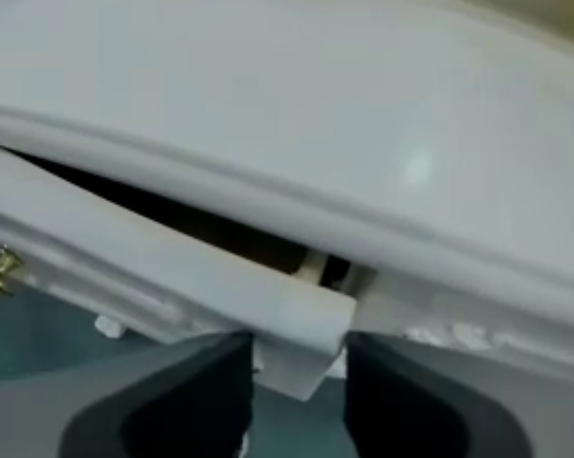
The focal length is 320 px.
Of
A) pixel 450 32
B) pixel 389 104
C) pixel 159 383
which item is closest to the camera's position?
pixel 159 383

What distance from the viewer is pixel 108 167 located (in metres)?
0.110

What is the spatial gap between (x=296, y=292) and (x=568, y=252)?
0.305ft

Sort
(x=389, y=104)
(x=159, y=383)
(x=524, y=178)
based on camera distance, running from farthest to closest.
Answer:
(x=389, y=104)
(x=524, y=178)
(x=159, y=383)

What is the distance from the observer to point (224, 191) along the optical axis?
10.0 cm

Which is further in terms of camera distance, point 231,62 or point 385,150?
point 231,62

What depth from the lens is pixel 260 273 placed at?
0.116 meters

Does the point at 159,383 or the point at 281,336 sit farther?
the point at 281,336

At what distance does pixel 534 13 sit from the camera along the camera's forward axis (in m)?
0.262

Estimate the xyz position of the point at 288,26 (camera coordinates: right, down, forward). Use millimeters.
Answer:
(0, -122, 168)

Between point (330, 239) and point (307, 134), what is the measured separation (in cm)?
3.9

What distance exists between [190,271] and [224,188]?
36 millimetres

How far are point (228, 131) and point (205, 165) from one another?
0.016 meters

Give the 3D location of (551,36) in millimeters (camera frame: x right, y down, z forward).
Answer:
(262, -179, 218)

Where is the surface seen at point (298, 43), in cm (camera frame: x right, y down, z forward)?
(0.6, -10.0, 15.3)

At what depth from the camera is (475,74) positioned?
0.147 m

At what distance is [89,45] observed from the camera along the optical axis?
0.149 metres

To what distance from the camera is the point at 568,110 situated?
0.134m

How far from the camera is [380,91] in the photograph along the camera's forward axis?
12.8 centimetres

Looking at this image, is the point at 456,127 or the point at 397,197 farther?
the point at 456,127

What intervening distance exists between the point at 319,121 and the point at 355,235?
4.7 cm

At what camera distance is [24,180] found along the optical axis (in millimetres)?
124

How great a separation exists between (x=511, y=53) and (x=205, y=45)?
0.682 feet
